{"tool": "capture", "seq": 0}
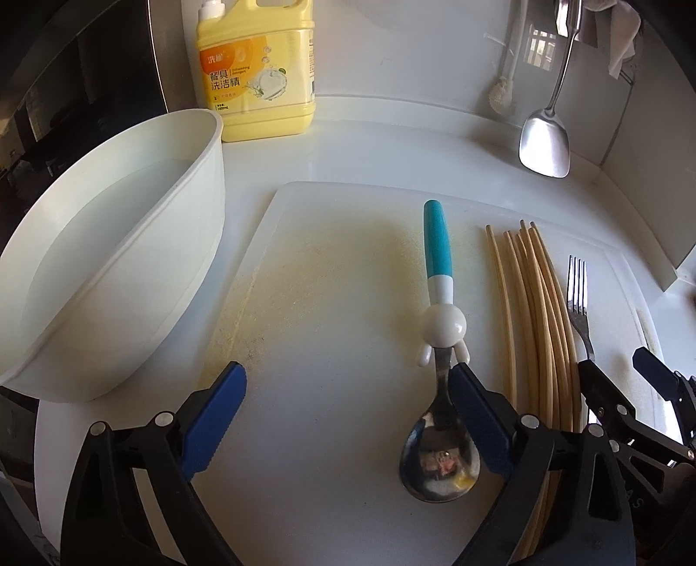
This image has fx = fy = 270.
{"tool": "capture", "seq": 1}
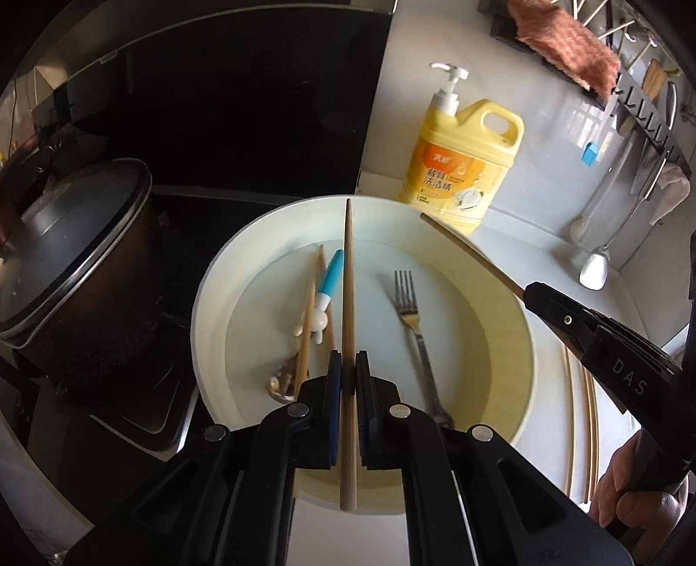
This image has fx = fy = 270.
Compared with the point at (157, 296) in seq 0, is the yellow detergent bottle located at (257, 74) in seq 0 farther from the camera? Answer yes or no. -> yes
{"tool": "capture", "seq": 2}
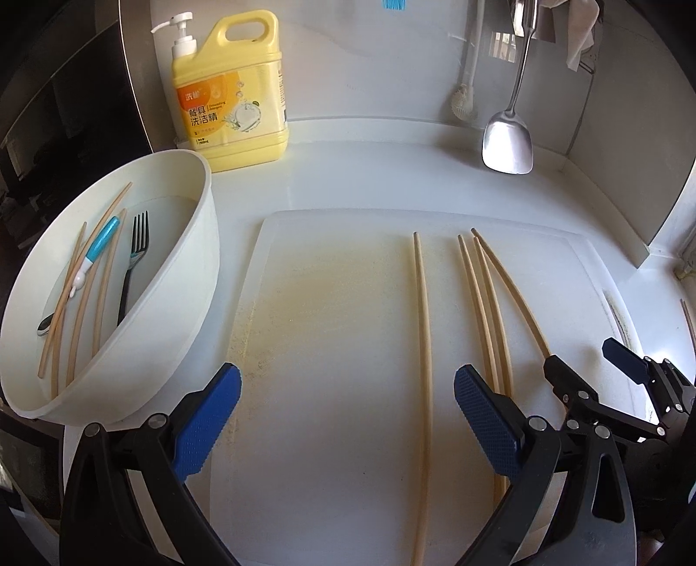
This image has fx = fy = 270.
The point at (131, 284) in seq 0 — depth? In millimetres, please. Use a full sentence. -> By my estimate, the point at (131, 284) in seq 0 is 85 mm from the camera.
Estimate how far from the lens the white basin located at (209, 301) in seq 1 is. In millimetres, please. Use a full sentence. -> The photo places the white basin located at (209, 301) in seq 1 at a depth of 187 mm.
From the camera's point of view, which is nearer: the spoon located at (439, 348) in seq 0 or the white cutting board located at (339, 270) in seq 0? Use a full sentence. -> Looking at the spoon located at (439, 348) in seq 0 and the white cutting board located at (339, 270) in seq 0, what sits nearer the lens is the spoon.
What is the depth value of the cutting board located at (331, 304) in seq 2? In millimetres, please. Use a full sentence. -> The cutting board located at (331, 304) in seq 2 sits 177 mm from the camera.
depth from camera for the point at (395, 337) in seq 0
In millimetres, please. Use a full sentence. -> The point at (395, 337) in seq 0 is at a depth of 129 mm.
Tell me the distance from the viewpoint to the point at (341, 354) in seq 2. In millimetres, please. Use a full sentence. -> The estimated depth of the point at (341, 354) in seq 2 from the camera is 157 mm.
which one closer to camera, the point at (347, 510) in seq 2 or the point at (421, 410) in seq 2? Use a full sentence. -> The nearer to the camera, of the point at (347, 510) in seq 2 and the point at (421, 410) in seq 2, is the point at (347, 510) in seq 2.
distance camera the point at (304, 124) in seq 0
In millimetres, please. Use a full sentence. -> In camera coordinates, the point at (304, 124) in seq 0 has a depth of 282 mm.
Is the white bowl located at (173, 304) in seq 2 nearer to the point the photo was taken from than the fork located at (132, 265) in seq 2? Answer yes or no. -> yes
